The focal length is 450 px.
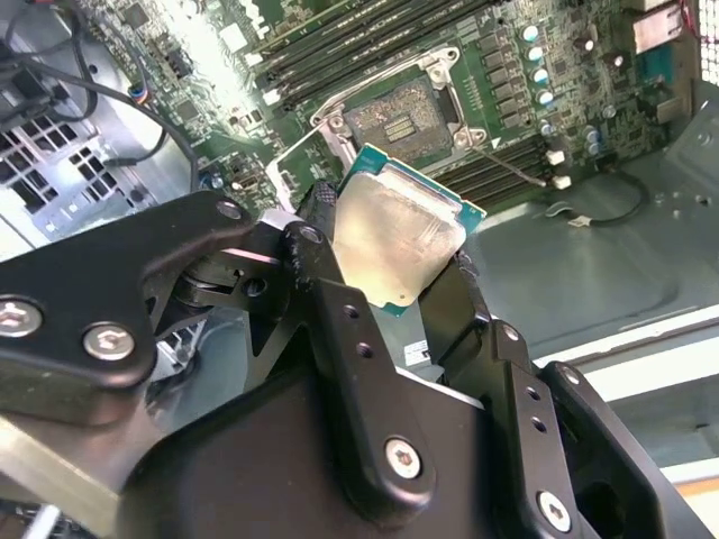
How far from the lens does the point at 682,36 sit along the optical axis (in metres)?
0.241

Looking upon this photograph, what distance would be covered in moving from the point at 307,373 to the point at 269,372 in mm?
21

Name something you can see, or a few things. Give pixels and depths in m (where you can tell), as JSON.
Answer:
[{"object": "thin wire locking levers", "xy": [515, 171]}, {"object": "cpu cover", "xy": [293, 170], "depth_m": 0.317}]

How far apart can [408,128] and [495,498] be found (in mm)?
259

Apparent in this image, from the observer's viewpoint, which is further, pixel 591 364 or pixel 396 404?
pixel 591 364

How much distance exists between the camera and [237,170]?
31.5 cm

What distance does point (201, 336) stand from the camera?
1.299 ft

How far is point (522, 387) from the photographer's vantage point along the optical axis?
0.305 feet

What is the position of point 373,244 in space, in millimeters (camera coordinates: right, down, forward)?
(5, -8, 144)

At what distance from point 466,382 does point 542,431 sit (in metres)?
0.027

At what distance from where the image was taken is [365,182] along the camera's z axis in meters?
0.132

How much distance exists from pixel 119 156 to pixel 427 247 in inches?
10.97

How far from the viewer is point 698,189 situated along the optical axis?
0.234 meters

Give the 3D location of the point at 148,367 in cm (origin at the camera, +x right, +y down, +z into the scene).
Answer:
(-2.9, 1.4, 6.2)

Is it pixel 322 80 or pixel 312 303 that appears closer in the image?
pixel 312 303

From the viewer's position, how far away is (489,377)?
0.101 metres

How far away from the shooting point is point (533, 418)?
86mm

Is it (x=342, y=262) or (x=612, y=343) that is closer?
(x=342, y=262)
